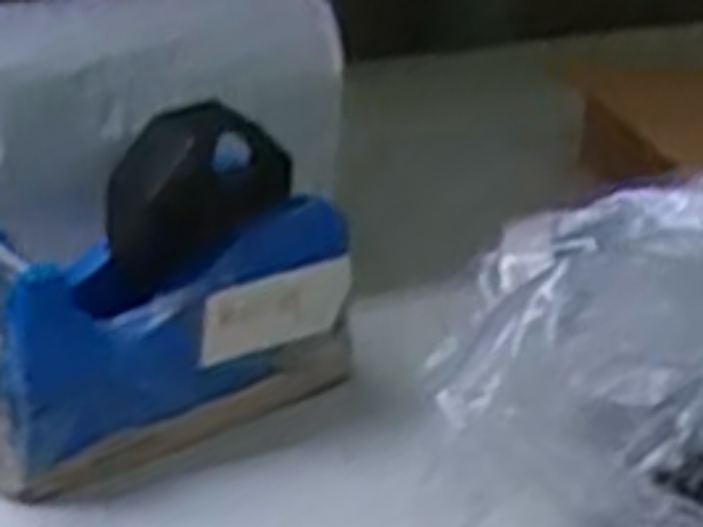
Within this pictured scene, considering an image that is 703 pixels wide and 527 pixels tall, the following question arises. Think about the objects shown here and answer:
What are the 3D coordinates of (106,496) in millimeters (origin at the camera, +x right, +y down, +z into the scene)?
(-89, 85, 572)

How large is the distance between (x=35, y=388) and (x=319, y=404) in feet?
0.458

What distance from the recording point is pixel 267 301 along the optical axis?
0.604 m

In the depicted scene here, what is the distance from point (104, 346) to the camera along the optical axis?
22.13 inches

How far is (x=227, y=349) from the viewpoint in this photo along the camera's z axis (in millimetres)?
596

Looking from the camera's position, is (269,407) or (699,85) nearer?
(269,407)

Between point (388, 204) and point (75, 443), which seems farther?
point (388, 204)

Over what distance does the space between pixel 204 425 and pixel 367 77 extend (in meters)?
0.396

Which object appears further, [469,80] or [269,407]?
[469,80]

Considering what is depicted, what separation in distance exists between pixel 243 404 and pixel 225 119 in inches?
4.35

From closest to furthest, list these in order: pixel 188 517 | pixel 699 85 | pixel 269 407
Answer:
pixel 188 517 → pixel 269 407 → pixel 699 85

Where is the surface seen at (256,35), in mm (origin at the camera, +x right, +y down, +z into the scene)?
(-40, -96, 666)

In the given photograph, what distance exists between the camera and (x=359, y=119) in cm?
92.3

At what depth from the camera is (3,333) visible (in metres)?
0.544

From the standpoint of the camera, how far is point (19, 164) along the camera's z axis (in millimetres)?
616

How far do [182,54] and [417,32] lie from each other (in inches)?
20.21

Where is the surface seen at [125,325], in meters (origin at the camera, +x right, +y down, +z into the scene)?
(-0.082, 0.022, 0.567)

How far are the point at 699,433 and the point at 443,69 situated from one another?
442mm

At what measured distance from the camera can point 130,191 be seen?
576mm

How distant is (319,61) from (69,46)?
0.109 m

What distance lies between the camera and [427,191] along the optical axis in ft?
2.937

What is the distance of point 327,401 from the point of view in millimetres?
650

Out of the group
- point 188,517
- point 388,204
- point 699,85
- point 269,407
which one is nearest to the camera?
point 188,517
